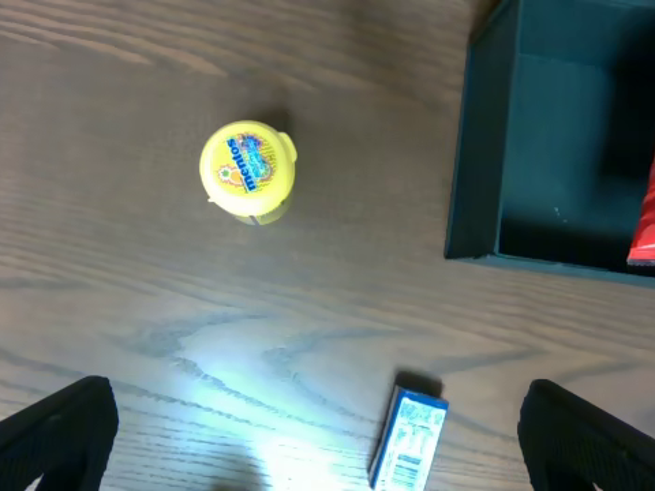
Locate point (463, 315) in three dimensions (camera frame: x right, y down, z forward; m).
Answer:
(0.108, 0.056, 0.356)

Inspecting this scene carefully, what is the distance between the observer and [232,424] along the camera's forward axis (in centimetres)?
33.7

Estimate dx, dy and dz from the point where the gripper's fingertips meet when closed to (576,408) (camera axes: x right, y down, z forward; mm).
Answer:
(47, -6, -18)

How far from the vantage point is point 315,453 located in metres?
0.341

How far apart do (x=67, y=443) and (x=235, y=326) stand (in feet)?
0.869

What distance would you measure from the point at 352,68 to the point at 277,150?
144 millimetres

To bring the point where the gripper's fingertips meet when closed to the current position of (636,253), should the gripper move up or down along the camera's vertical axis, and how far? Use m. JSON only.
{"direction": "up", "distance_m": 0.029}

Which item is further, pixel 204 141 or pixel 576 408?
pixel 204 141

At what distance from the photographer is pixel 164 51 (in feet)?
1.142

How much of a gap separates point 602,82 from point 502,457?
1.043ft

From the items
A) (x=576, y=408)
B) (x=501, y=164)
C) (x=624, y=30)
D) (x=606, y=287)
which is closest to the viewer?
(x=576, y=408)

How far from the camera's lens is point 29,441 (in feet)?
0.226

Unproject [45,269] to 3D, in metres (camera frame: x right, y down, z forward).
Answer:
(-0.217, 0.018, 0.331)

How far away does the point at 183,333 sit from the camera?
1.107 feet

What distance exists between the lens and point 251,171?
0.255 meters

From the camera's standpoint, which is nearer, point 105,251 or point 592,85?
point 105,251

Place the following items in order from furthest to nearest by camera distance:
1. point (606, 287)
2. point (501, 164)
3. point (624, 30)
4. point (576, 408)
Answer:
1. point (606, 287)
2. point (624, 30)
3. point (501, 164)
4. point (576, 408)

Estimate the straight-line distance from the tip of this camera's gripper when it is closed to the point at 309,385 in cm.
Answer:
25.9

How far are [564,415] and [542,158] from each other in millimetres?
331

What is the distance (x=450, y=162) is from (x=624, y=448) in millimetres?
318

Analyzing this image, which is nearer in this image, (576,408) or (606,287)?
(576,408)

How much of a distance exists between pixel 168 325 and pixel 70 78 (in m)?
0.210

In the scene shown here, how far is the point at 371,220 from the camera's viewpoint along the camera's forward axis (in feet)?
1.163

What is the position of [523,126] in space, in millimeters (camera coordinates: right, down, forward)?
(159, -97, 365)

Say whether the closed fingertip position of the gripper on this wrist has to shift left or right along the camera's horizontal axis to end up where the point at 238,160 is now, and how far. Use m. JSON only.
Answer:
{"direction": "left", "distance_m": 0.048}

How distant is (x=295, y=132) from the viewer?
1.159ft

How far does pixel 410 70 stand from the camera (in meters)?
0.364
